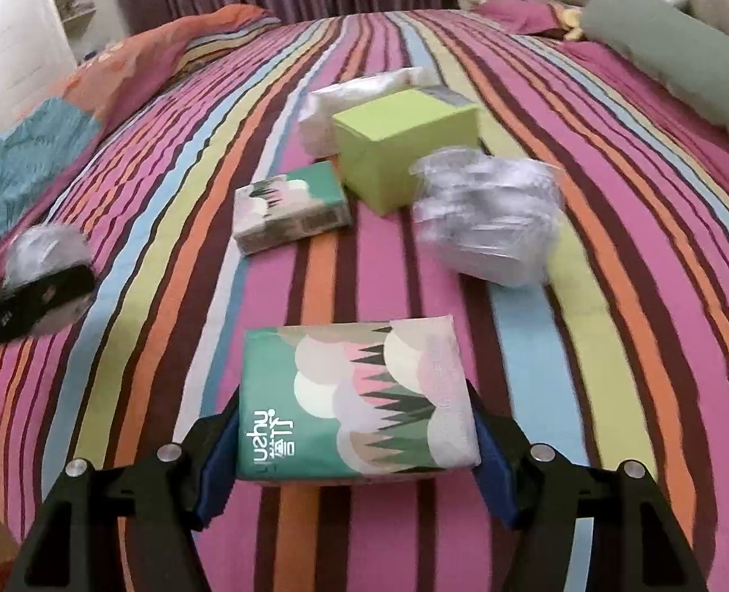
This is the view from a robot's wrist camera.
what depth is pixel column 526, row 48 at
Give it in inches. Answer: Around 19.1 inches.
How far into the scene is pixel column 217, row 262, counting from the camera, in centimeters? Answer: It's 20.4 centimeters away.
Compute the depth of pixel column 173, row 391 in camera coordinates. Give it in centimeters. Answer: Roughly 15.1 centimeters from the viewpoint.
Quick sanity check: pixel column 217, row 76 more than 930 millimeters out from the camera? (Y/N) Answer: N
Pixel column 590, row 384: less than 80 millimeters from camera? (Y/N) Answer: N
